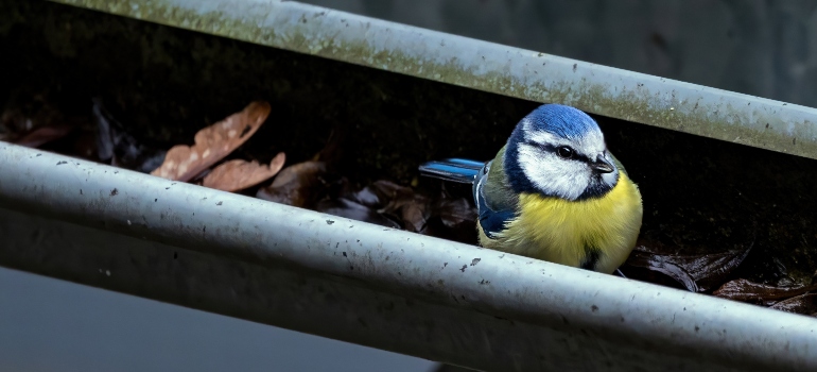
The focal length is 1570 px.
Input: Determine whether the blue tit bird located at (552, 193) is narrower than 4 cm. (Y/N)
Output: N
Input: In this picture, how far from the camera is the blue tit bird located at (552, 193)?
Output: Maybe 61.0 cm.
